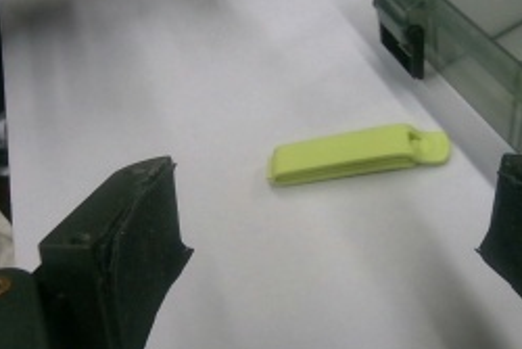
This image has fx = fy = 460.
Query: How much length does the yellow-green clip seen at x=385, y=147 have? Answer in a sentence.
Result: At its longest, the yellow-green clip seen at x=385, y=147 measures roughly 64 millimetres.
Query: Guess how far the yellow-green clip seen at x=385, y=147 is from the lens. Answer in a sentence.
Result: The camera is separated from the yellow-green clip seen at x=385, y=147 by 155 millimetres.
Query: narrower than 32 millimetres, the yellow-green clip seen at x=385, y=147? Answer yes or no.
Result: Yes
